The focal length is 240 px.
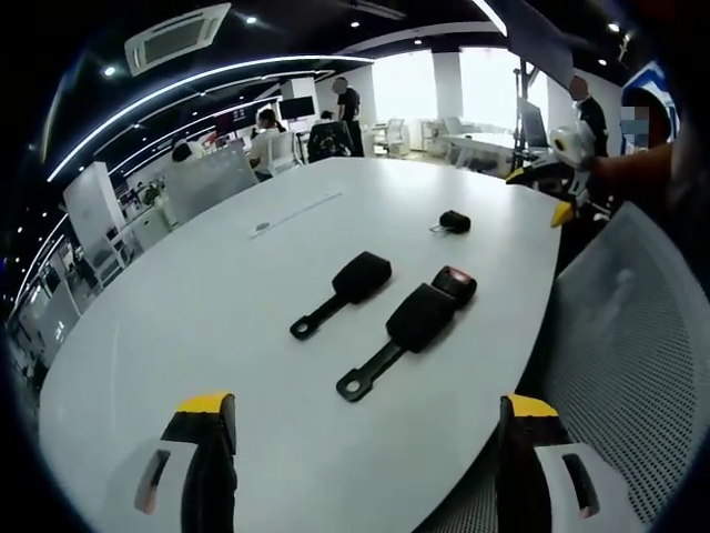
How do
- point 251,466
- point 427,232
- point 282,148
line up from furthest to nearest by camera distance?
point 282,148
point 427,232
point 251,466

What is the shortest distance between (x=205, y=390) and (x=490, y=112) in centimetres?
464.3

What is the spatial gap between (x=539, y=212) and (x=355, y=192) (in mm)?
496

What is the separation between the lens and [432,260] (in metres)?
0.353

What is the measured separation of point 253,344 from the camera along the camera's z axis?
0.890 feet

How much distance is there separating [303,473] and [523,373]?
239mm

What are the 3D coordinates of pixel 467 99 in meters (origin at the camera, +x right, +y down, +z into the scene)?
(1.767, -3.241, 2.901)

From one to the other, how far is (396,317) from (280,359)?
0.143 metres

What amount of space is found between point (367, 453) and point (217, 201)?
45.16 inches

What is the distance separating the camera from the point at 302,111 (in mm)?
3216

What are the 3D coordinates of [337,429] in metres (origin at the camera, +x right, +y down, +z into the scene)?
(-0.027, 0.135, 0.187)

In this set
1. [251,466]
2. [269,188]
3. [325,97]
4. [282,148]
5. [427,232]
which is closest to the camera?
[251,466]

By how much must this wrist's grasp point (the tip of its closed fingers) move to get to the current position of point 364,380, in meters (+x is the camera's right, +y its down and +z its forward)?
(-0.006, 0.037, 0.104)

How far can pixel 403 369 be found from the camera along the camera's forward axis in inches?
8.98

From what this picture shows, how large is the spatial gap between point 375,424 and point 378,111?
5.296 m

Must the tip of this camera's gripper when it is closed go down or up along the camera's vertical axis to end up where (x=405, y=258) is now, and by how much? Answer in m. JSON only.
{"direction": "up", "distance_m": 0.099}

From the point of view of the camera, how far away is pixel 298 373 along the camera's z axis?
23.6 cm

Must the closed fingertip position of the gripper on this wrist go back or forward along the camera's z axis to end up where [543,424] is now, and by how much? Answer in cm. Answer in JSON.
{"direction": "back", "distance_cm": 5.4}

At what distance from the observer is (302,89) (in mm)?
3985

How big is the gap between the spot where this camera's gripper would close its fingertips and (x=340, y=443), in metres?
0.109

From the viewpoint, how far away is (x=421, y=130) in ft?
12.290

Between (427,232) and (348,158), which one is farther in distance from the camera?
(348,158)

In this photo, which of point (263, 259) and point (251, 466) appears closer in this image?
point (251, 466)

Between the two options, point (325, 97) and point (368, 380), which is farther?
point (325, 97)

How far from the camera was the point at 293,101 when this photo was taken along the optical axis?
3.041 metres

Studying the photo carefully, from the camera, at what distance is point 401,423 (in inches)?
7.30

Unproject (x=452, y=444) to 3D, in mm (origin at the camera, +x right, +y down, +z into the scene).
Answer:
(75, 141, 162)
